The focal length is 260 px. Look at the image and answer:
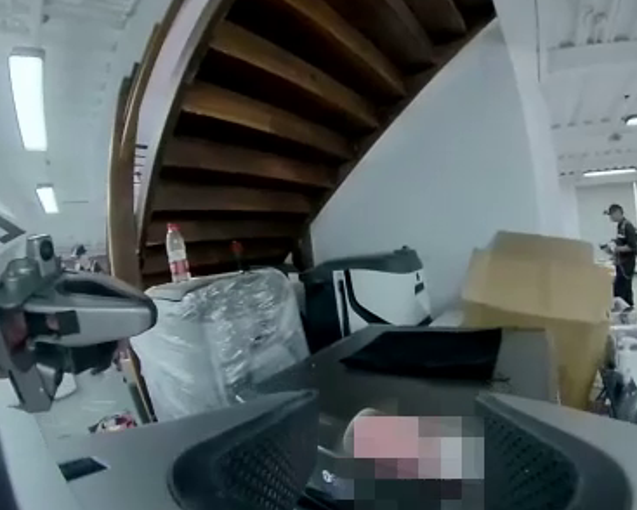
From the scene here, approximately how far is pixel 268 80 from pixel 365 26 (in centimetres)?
54.8

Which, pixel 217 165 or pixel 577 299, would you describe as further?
pixel 217 165

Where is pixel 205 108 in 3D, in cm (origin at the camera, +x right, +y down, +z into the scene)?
(-50.2, -60.4, 105.3)

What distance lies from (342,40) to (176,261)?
3.767ft

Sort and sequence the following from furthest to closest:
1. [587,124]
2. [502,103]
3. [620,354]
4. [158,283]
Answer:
[587,124] > [158,283] > [502,103] > [620,354]

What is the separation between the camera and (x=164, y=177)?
132.6cm

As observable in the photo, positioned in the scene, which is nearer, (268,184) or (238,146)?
(238,146)

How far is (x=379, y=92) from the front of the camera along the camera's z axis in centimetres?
142.9

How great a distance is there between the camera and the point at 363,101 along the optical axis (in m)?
1.460

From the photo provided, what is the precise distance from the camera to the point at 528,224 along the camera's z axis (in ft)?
3.831

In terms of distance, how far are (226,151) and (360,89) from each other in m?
0.826

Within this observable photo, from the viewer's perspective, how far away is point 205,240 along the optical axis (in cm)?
173.0

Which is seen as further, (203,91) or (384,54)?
(384,54)

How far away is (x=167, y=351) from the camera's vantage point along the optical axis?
0.830 meters

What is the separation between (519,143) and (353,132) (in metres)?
1.069

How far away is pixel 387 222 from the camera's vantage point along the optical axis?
1.759 m

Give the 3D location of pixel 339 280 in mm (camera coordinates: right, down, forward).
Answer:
(107, 133, 1394)

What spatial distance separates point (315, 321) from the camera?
1512mm

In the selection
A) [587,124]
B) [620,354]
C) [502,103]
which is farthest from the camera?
[587,124]

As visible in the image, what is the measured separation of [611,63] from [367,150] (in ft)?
6.970

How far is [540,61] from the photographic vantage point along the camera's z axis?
1.152 m

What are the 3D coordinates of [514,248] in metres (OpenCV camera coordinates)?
(1.050, -0.039, 1.153)

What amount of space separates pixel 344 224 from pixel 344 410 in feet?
5.478
